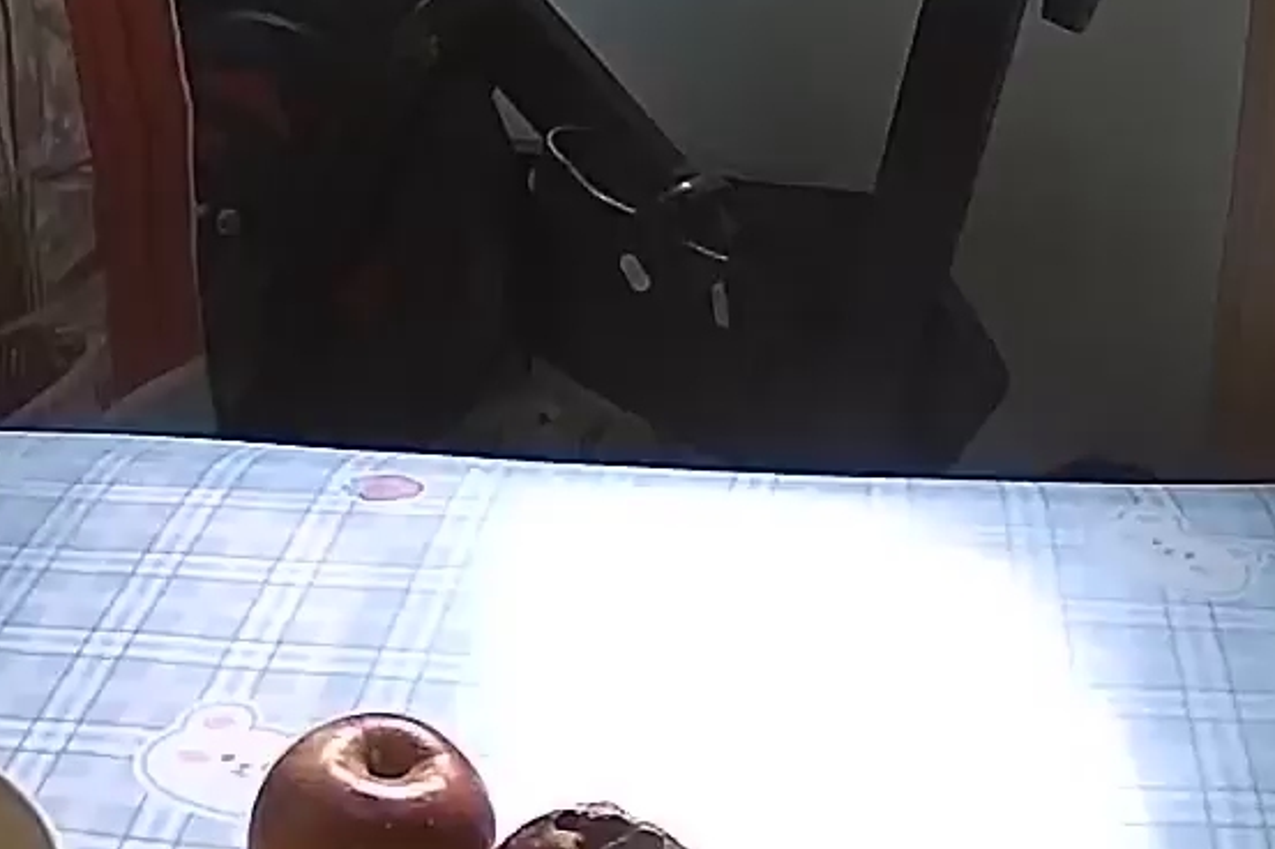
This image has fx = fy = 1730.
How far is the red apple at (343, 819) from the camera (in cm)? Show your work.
True span ≈ 5.9 cm
Edge pixels: (247, 834), (486, 798)
Apparent span = sqrt((486 - 247)^2 + (834 - 798)^2) = 242 px
Depth = focal length * true span / apparent span = 1730 * 5.9 / 242 = 42.2 cm
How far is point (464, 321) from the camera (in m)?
1.380
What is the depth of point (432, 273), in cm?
137.3
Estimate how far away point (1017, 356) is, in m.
1.457
